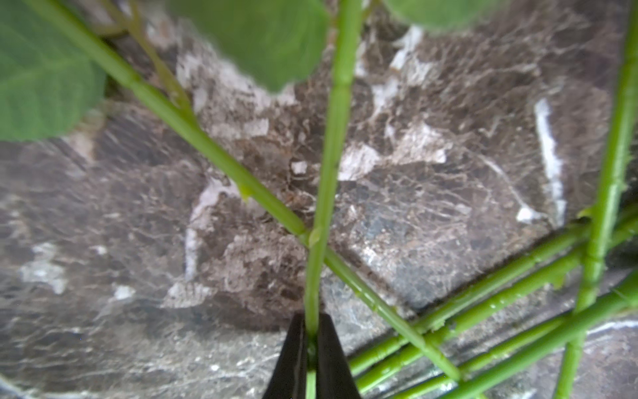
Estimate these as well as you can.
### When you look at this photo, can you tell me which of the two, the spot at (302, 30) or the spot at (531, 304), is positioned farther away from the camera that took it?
The spot at (531, 304)

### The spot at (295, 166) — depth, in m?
0.075 meters

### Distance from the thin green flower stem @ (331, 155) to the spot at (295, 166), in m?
0.013 meters

